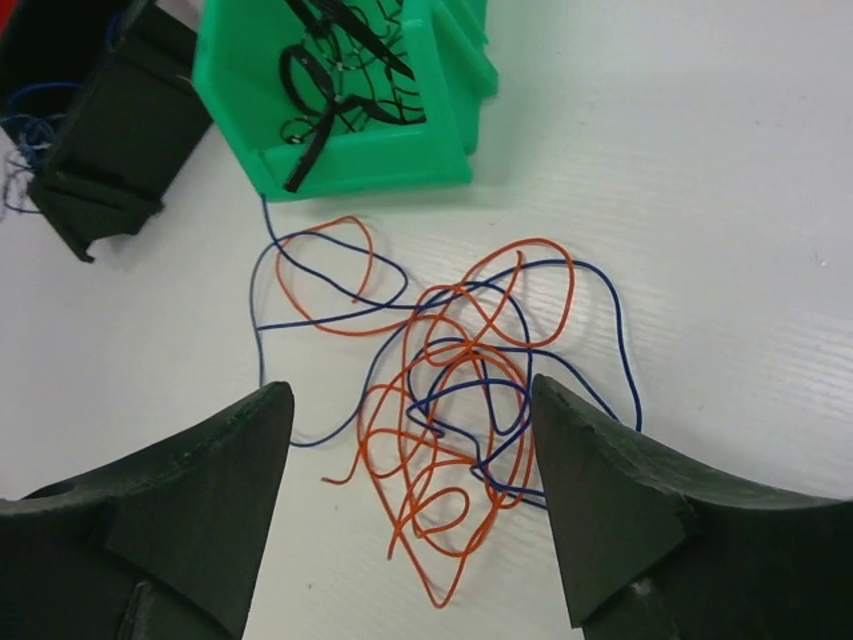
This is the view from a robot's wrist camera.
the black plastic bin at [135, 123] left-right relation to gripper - left
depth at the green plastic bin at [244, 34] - 25.1 centimeters
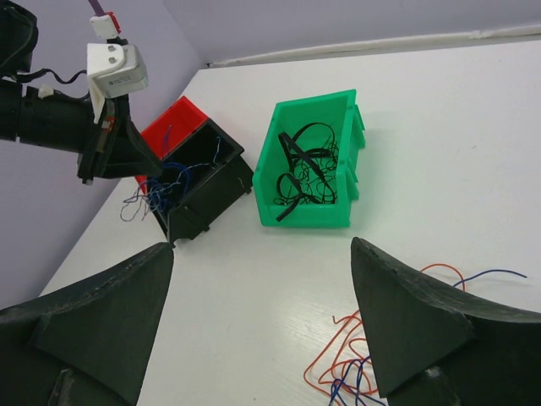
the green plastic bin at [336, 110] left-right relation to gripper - right
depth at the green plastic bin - 46.2 centimeters
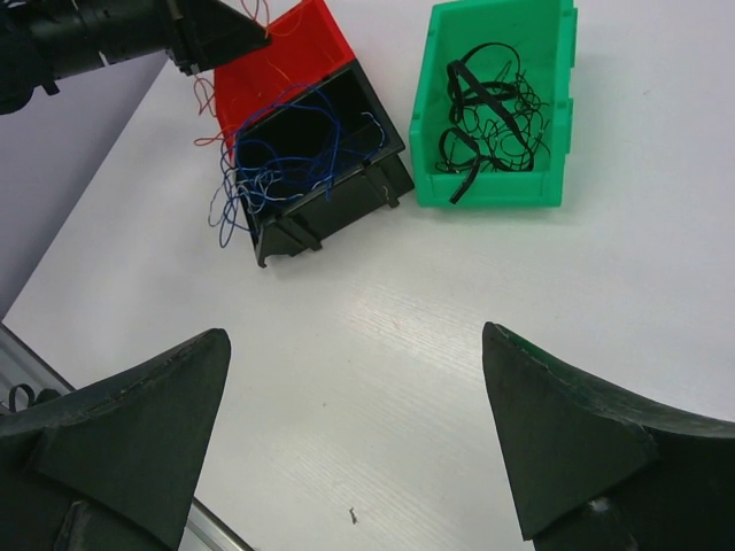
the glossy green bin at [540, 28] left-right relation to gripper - right
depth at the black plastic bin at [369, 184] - 40.4 centimeters
